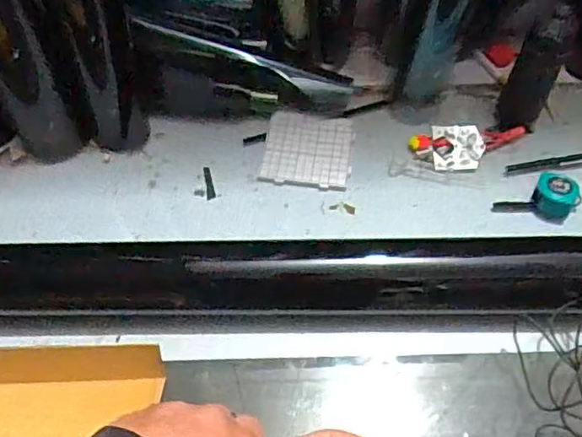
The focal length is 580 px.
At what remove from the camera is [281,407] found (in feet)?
2.513

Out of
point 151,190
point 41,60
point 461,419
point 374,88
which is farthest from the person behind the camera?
point 374,88

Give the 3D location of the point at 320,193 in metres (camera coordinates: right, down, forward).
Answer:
(0.048, -0.040, 0.940)

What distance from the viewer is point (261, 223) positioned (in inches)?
36.74

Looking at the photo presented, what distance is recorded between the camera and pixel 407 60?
40.34 inches

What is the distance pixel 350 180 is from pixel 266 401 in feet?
1.244

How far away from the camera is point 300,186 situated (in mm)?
946

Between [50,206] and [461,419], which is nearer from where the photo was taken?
[461,419]

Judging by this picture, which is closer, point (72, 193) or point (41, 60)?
point (41, 60)

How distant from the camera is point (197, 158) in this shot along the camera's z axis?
3.223ft

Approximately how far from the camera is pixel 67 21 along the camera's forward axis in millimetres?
827

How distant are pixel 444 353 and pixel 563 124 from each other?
47.4cm

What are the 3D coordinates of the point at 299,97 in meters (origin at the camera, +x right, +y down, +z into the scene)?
(0.016, -0.213, 1.025)

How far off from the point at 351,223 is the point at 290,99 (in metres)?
0.258

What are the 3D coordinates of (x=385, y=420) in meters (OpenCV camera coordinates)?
(0.123, 0.265, 0.765)

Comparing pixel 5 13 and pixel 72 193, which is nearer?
pixel 5 13

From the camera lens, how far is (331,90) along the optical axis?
1038mm

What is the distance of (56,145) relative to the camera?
0.966 m

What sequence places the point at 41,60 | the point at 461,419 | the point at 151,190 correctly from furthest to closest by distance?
1. the point at 151,190
2. the point at 41,60
3. the point at 461,419

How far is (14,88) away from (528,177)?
82.8 centimetres

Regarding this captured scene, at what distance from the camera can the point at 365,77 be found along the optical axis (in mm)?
1053

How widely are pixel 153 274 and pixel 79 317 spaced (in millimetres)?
146

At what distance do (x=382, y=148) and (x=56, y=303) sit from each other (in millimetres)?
601
